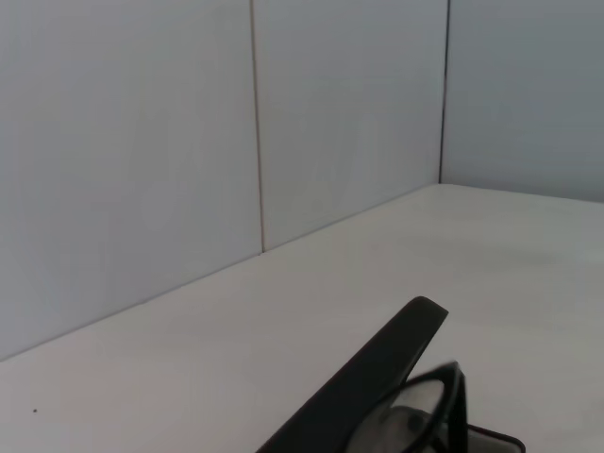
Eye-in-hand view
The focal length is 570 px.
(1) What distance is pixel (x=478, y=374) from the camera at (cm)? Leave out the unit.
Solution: 35.2
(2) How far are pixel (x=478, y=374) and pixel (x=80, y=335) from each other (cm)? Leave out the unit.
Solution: 27.1
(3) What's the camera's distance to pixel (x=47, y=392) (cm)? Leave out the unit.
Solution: 34.4
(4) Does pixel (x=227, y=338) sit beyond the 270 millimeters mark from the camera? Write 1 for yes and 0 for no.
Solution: 1
